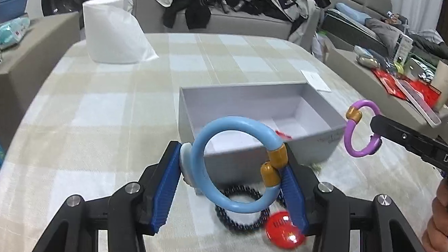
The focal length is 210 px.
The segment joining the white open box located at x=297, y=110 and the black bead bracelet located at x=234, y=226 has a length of 20.5cm.
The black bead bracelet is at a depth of 16.1cm.
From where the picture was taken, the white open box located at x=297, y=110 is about 31.2cm away.
